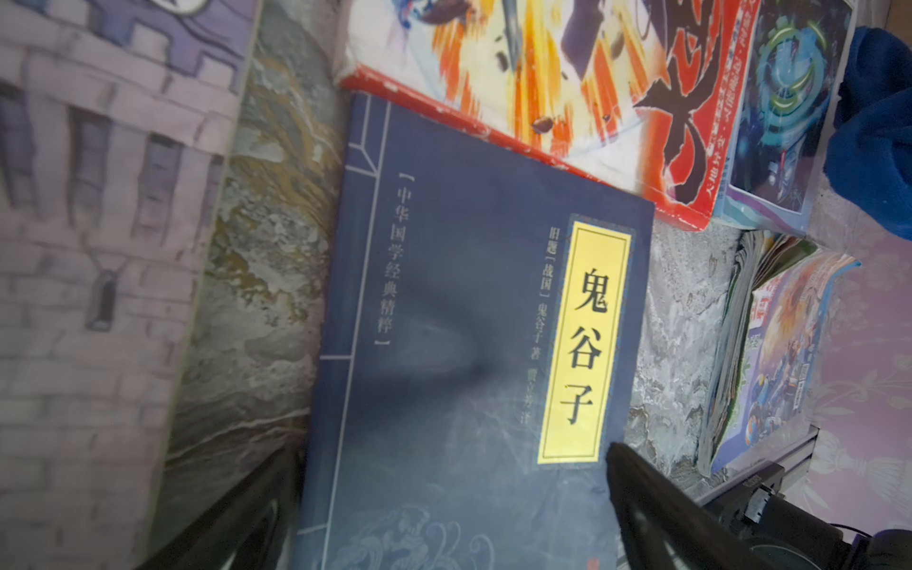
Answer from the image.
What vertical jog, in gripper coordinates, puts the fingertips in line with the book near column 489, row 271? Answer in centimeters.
up: 4.1 cm
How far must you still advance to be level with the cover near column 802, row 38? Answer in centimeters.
~22.3 cm
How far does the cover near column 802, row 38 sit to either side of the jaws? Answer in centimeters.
right: 25.9 cm
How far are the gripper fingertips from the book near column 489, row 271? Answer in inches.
~2.2 in
